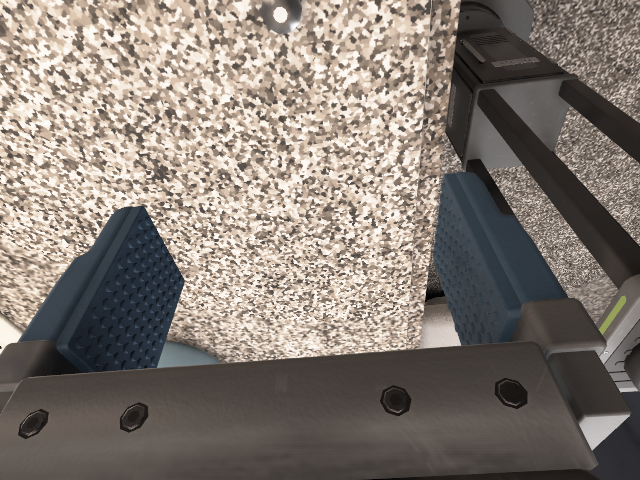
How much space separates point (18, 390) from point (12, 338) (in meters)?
0.63

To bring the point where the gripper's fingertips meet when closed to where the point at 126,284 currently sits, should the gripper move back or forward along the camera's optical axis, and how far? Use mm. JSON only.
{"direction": "back", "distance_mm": 24}

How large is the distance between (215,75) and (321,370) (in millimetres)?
302

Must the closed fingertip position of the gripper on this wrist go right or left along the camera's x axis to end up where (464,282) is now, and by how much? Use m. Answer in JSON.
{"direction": "right", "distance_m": 0.047}

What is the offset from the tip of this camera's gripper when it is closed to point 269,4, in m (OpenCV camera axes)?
(-0.028, -0.163, 0.134)

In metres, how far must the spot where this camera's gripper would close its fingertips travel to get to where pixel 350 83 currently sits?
0.23

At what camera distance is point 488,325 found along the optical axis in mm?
87

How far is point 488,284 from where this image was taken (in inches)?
3.40

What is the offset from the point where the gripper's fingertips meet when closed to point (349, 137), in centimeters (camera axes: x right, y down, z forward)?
(3.5, -9.2, 21.6)

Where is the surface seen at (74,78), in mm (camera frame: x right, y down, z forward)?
(-201, -132, 308)

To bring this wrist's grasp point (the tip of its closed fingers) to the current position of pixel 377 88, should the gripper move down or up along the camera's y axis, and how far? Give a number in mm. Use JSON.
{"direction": "up", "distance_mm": 125}

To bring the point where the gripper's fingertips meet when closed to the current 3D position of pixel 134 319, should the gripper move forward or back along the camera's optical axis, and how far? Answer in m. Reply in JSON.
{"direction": "back", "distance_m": 0.021}

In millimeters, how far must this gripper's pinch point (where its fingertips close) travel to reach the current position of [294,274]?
349

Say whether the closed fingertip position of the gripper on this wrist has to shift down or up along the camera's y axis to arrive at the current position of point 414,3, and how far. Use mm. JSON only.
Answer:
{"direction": "up", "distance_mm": 171}

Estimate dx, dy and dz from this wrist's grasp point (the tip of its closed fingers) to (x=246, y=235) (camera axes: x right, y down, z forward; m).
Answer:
(-0.077, -0.003, 0.298)

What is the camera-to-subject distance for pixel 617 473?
6.884 ft

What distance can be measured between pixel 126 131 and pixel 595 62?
125.0 cm

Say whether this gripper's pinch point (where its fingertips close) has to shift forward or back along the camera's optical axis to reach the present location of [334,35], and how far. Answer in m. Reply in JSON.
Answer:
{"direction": "forward", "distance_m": 0.158}

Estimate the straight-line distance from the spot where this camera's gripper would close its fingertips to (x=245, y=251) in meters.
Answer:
0.33

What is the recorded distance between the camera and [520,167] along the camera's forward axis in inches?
50.56
